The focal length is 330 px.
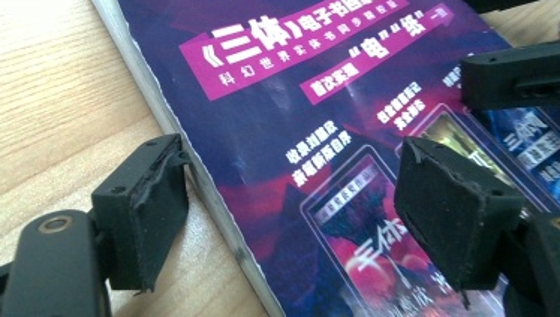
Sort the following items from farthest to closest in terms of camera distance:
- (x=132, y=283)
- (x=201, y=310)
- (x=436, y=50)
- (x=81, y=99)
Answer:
(x=436, y=50)
(x=81, y=99)
(x=201, y=310)
(x=132, y=283)

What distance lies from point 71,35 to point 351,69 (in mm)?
112

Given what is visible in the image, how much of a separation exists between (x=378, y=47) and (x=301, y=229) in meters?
0.10

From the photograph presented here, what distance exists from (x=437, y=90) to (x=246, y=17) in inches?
3.52

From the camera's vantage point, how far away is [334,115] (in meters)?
0.12

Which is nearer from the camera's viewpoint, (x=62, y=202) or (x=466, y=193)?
(x=466, y=193)

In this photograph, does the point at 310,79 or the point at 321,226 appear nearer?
the point at 321,226

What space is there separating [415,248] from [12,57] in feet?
0.51

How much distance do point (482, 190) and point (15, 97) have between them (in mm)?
139

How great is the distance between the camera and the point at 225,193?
0.09 meters

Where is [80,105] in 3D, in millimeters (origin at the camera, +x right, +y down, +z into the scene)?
(-69, -18, 111)

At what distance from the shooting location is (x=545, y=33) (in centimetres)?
20.8

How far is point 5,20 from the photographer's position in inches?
4.67

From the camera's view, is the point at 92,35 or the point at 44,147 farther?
the point at 92,35

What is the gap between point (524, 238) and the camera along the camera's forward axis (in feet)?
0.21

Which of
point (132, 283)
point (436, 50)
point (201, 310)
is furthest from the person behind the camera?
point (436, 50)

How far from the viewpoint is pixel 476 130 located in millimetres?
140

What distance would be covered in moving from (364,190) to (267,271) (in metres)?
0.04

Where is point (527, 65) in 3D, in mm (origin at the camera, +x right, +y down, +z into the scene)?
(91, -34, 121)

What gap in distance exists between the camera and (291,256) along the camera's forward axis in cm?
9.3

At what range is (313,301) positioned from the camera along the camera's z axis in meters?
0.09

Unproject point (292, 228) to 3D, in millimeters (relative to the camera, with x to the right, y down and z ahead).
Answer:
(4, 21, 97)

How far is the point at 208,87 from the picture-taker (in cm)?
11.0
